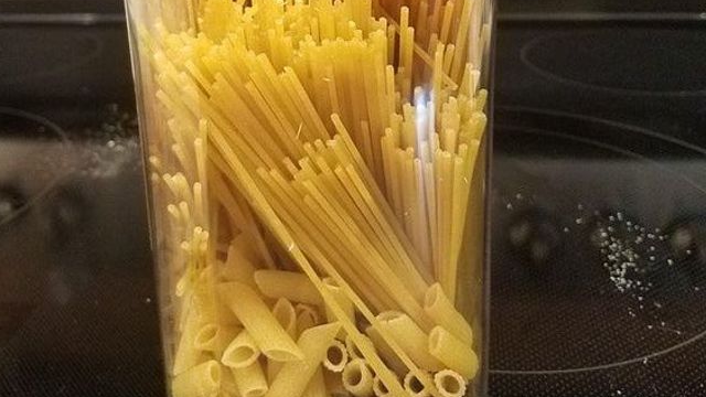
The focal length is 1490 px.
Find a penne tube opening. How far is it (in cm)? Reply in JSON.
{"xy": [453, 353], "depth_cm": 53.0}
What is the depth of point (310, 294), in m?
0.533
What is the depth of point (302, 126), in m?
0.521
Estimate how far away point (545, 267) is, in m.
0.654
